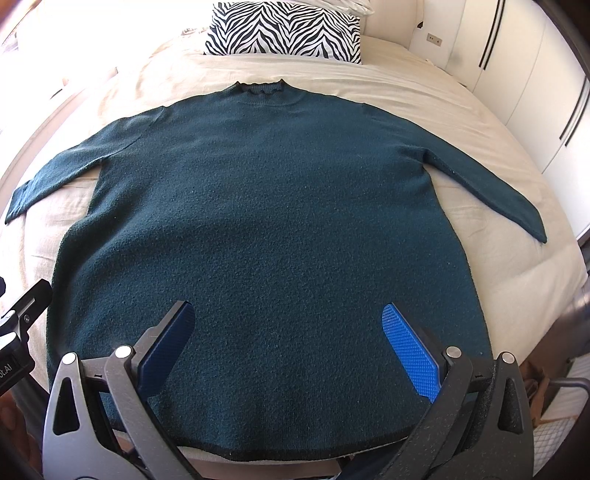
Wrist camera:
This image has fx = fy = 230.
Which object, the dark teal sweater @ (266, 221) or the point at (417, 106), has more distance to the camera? point at (417, 106)
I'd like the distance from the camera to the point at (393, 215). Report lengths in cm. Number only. 26.9
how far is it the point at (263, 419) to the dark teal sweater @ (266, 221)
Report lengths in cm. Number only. 20.4
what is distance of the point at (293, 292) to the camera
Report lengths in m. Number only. 0.216
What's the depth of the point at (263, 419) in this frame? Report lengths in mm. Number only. 153
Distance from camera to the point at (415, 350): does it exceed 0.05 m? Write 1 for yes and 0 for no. 1
